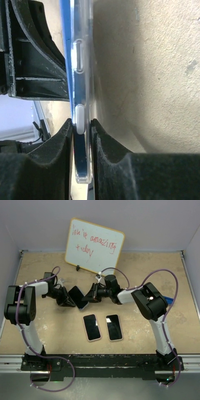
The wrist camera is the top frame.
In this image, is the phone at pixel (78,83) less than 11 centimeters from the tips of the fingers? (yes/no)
Yes.
